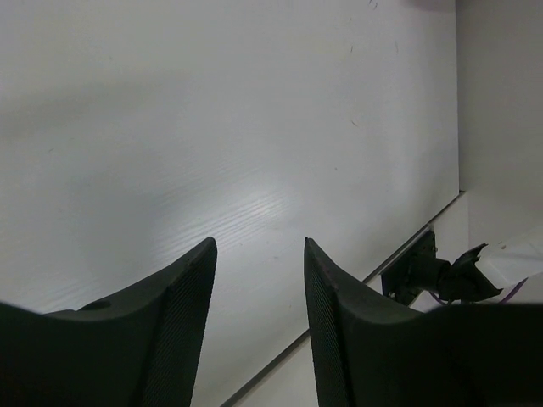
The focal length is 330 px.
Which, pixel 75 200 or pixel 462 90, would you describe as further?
pixel 462 90

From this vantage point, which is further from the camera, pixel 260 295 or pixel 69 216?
pixel 260 295

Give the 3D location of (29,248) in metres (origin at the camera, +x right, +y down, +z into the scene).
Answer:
(-0.170, 0.029, 0.231)

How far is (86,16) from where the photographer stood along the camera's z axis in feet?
0.773

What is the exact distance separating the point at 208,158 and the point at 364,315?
0.270 m

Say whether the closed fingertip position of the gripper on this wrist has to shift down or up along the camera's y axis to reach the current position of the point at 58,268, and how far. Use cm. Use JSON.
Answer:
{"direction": "down", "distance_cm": 2.9}

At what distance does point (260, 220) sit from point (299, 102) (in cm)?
14.4

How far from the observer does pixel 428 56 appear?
58.0 cm

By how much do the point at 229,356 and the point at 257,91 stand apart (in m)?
0.287

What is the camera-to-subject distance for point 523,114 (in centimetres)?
64.1

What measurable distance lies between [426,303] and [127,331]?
75.1 centimetres

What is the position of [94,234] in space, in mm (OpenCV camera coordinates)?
(-138, 22, 258)

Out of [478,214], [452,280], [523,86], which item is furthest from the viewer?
[478,214]

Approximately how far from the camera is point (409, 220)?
2.004 ft

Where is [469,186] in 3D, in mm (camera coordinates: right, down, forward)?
(460, -48, 767)

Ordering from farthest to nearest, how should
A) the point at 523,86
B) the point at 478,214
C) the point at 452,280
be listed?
the point at 478,214, the point at 523,86, the point at 452,280

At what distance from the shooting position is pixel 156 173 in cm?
28.5

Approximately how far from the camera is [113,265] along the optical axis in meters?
0.271

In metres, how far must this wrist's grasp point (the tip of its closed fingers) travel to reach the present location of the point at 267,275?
0.248

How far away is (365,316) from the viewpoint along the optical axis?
0.216 ft

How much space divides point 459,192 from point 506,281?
0.342 meters

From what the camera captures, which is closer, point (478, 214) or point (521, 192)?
point (521, 192)

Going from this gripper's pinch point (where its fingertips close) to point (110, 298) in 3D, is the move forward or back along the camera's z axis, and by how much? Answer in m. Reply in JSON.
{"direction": "back", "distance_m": 0.068}

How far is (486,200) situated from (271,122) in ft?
2.077

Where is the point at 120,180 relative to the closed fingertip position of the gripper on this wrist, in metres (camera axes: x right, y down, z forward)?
(-0.115, -0.038, 0.116)

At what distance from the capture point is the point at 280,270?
40.2cm

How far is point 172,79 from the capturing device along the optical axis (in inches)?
11.15
